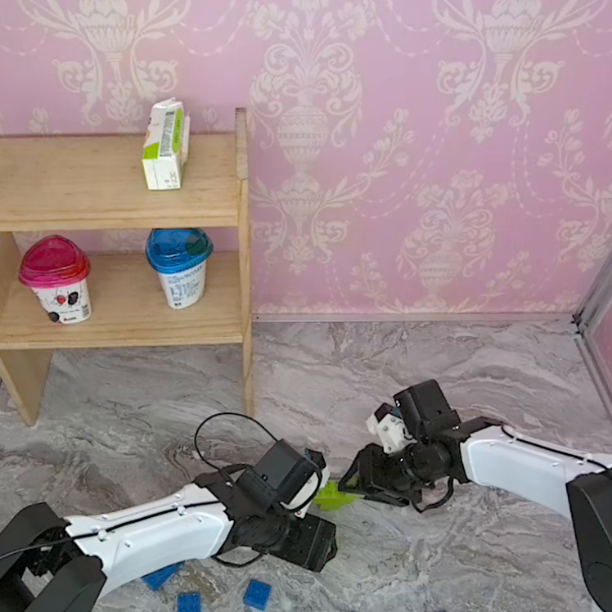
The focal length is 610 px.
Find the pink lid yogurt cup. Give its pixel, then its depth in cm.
(56, 267), 84.7 cm
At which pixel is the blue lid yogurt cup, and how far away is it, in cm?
(182, 254), 87.8 cm
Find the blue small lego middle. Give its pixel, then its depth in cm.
(258, 594), 86.3 cm
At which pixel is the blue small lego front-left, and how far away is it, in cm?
(188, 605), 85.5 cm
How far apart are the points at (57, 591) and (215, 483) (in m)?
0.233
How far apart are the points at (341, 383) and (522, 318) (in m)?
0.425
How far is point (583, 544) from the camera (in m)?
0.527
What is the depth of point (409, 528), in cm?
94.6
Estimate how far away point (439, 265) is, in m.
1.161
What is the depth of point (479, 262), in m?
1.160
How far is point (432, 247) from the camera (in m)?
1.128
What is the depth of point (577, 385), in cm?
112.2
